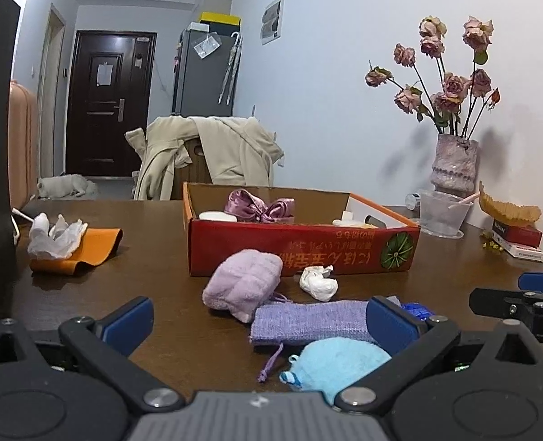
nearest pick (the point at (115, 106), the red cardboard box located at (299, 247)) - The red cardboard box located at (299, 247)
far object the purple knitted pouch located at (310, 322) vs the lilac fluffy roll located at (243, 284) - The lilac fluffy roll
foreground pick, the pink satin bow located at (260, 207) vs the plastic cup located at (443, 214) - The pink satin bow
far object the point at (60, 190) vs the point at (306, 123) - The point at (60, 190)
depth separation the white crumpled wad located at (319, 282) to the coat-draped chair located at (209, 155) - 85.8 cm
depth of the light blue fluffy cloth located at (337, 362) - 21.7 cm
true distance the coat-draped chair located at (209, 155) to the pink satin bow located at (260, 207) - 72.4 cm
